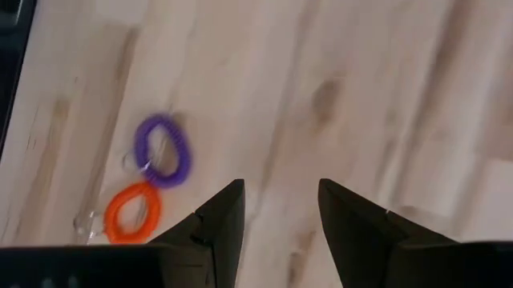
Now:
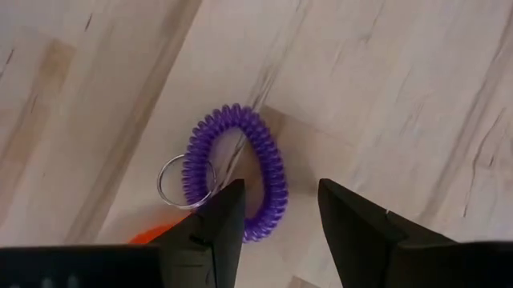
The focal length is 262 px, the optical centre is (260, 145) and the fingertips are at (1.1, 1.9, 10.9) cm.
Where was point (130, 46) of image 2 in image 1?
[99, 89]
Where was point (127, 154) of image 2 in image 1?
[105, 150]
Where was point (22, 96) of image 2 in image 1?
[46, 127]
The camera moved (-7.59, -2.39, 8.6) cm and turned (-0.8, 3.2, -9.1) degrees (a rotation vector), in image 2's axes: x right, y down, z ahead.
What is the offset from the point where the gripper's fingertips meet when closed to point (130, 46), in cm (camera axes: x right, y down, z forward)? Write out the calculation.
In image 1: (99, 89)
Lens distortion: small
Without the rotation = (99, 89) rotated by (0.8, -3.2, 9.1) degrees = (89, 56)
Parallax in x = 89 - 130 = -41 px
Pixels from centre = 89 - 260 = -171 px
Depth = (focal length * move right - pixels from centre * move ahead) / parallax = (262 * (-7.59) - (-171) * 8.6) / (-41) = (-1988.58 - (-1470.6)) / (-41) = -517.98 / (-41) = 12.6 cm
Right of the camera = (x - centre x) * depth / focal length = (130 - 260) * 12.6 / 262 = -6.3 cm
Down from the camera = (y - centre y) * depth / focal length = (46 - 145) * 12.6 / 262 = -4.8 cm
From the fingertips = (right, down, depth) - fingertips = (-6.3, -4.8, 12.6) - (1.1, 1.9, 10.9) = (-7.4, -6.7, 1.7) cm
Would closing now pinch that exact spot? no
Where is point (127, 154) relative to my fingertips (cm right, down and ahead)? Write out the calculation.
In image 1: (105, 150)
Lens distortion: small
Without the rotation = (105, 150) rotated by (0.8, -3.2, 9.1) degrees = (86, 120)
Parallax in x = 86 - 127 = -41 px
Pixels from centre = 86 - 260 = -174 px
Depth = (focal length * move right - pixels from centre * move ahead) / parallax = (262 * (-7.59) - (-174) * 8.6) / (-41) = (-1988.58 - (-1496.4)) / (-41) = -492.18 / (-41) = 12.0 cm
Right of the camera = (x - centre x) * depth / focal length = (127 - 260) * 12.0 / 262 = -6.1 cm
Down from the camera = (y - centre y) * depth / focal length = (154 - 145) * 12.0 / 262 = 0.4 cm
From the fingertips = (right, down, depth) - fingertips = (-6.1, 0.4, 12.0) - (1.1, 1.9, 10.9) = (-7.2, -1.5, 1.1) cm
Would closing now pinch that exact spot? no
